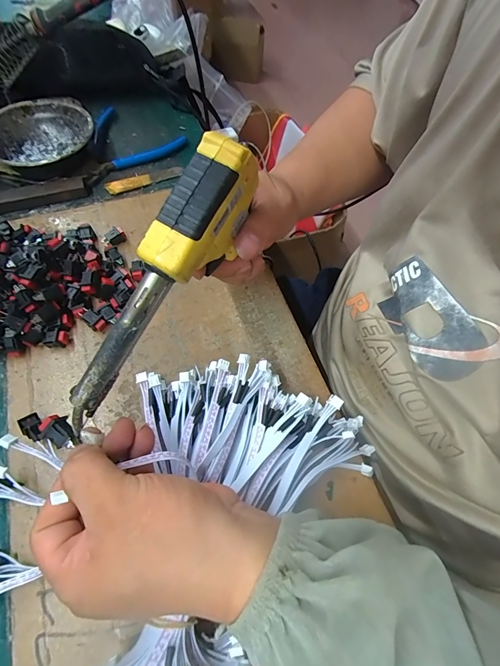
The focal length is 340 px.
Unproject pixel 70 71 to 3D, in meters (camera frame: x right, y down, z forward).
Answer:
(-0.235, -0.343, 0.441)

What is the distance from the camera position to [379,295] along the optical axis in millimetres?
292

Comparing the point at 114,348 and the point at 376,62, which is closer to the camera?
the point at 114,348

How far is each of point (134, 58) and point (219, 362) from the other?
49.8 cm

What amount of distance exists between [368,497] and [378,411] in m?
0.067

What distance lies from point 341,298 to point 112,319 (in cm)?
21.9

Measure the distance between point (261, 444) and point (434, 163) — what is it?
232mm

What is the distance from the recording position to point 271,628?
14.7 centimetres

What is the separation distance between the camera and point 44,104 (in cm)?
42.8

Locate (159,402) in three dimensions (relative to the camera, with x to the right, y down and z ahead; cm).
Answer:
(-7.3, 5.6, 27.0)

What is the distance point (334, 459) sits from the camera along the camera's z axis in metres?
0.257

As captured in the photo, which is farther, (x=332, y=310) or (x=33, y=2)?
(x=33, y=2)

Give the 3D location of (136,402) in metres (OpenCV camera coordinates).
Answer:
(-0.096, 0.058, 0.284)

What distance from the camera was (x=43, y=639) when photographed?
211 mm

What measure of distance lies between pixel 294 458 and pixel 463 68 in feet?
0.925

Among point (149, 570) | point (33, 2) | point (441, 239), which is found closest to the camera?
point (149, 570)

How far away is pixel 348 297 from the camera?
1.055 feet

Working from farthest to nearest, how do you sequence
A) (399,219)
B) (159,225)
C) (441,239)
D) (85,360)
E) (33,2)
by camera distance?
(33,2), (85,360), (399,219), (441,239), (159,225)

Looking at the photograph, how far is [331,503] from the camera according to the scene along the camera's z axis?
0.255m

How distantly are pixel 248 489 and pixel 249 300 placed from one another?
176mm

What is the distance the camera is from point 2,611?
21.9 cm

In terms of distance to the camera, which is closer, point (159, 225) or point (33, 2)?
point (159, 225)

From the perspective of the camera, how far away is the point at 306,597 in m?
0.150
